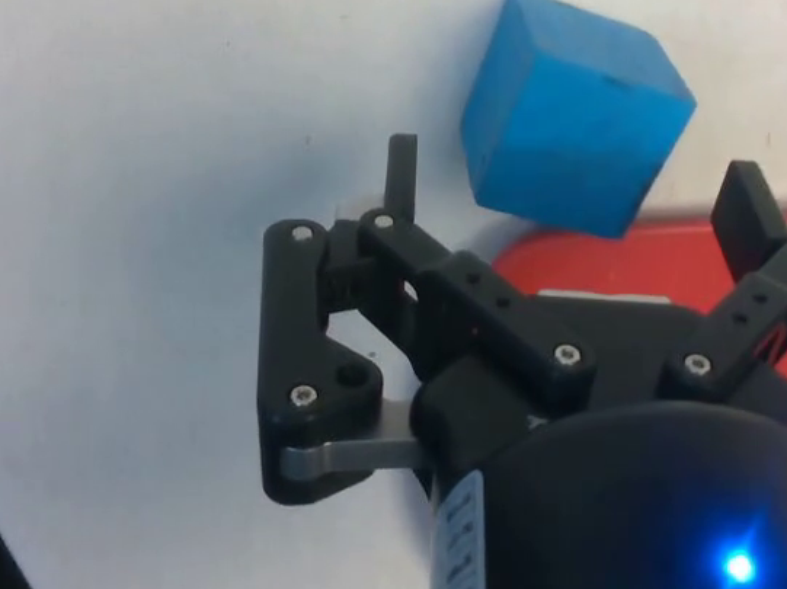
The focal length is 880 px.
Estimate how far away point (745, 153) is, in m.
0.312
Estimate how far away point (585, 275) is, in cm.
33.7
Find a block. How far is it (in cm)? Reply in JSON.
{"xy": [572, 111], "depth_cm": 24.0}
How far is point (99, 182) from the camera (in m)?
0.302
